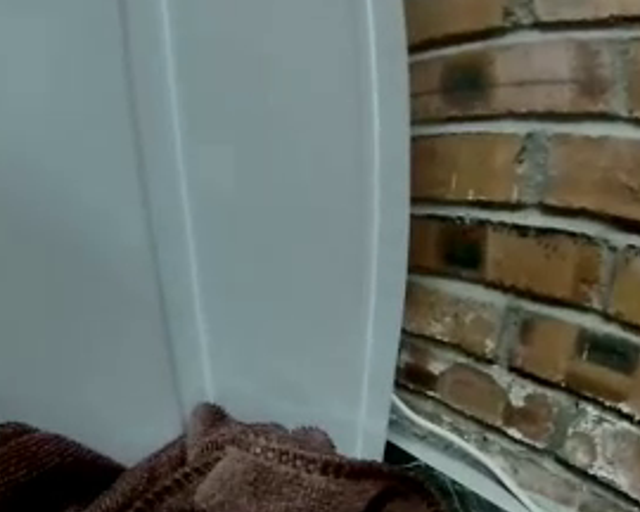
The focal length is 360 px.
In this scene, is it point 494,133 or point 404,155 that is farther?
point 494,133

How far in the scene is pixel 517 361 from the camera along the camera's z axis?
0.27 metres

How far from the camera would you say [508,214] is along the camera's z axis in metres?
0.26

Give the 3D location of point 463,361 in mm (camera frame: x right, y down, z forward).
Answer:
(128, 87, 302)

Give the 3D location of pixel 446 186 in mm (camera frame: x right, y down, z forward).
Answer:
(102, -58, 297)

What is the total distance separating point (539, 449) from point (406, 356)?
14.5cm

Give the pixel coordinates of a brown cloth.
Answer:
[238, 496]

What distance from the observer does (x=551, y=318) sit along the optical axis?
0.25 meters

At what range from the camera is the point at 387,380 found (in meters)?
0.18

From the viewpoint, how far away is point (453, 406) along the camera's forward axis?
311 millimetres

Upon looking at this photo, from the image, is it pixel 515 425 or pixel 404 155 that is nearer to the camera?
pixel 404 155

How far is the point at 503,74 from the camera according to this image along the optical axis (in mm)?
250

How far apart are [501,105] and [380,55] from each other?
160 mm

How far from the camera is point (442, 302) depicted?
0.31 m

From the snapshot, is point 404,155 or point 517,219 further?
point 517,219

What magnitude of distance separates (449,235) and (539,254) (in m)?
0.07

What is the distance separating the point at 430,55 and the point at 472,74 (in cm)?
4.0

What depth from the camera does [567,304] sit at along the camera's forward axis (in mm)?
239
